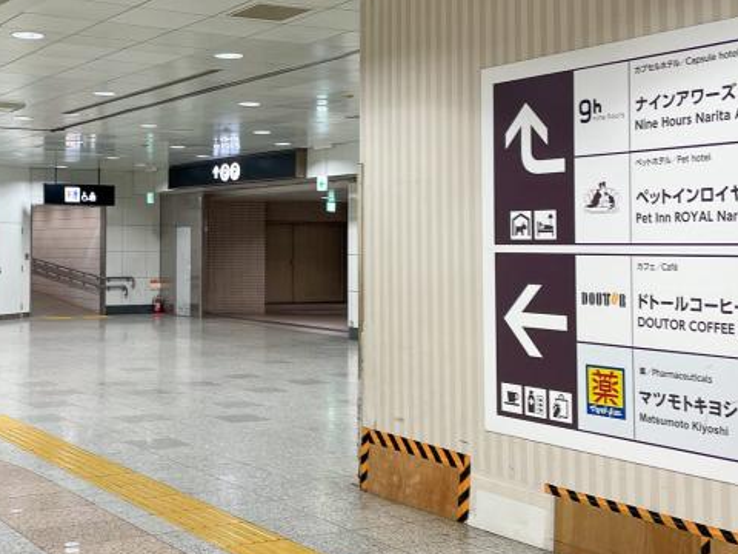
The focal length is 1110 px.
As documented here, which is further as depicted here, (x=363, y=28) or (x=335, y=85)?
(x=335, y=85)

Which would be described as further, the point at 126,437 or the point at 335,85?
the point at 335,85

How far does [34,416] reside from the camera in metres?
11.0

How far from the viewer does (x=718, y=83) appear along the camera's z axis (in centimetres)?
570

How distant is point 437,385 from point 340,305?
26.3 metres

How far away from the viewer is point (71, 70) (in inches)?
452

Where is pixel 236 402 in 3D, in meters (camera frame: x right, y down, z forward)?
(-1.48, 1.38, 12.28)

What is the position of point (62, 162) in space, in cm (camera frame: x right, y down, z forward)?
(-658, -245, 2318)

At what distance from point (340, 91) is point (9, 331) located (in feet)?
35.8

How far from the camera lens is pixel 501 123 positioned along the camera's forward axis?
6903 millimetres

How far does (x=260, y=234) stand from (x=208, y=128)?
10.9m

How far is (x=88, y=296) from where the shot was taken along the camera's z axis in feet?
94.5

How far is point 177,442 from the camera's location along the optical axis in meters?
9.71

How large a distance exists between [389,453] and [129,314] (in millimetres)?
19666

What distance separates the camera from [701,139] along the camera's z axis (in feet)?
19.0

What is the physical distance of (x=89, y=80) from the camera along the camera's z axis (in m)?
12.3

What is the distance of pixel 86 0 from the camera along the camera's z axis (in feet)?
27.2

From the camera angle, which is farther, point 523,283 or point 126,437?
point 126,437

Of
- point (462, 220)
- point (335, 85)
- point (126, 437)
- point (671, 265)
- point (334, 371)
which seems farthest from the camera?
point (334, 371)

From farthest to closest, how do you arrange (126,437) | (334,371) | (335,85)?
1. (334,371)
2. (335,85)
3. (126,437)

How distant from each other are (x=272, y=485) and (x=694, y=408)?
3.33 meters

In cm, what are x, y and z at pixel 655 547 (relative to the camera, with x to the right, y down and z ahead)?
(145, 138, 603)

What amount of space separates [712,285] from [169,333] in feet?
55.2
